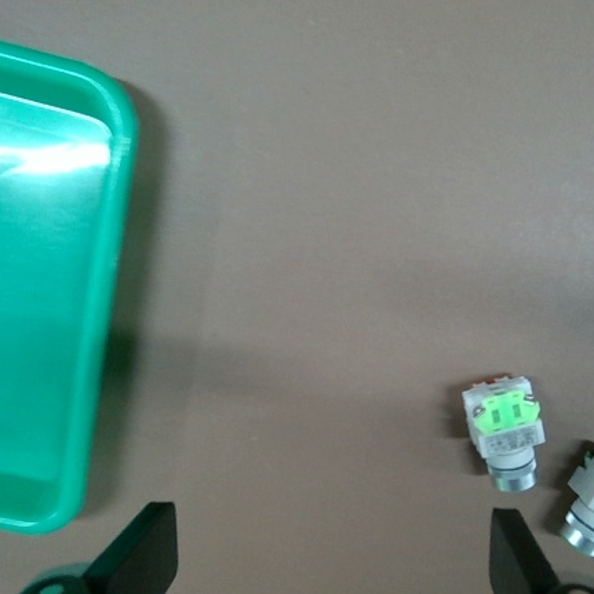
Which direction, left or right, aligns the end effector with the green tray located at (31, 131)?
Left.

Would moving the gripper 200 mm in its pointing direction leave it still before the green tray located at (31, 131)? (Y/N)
N

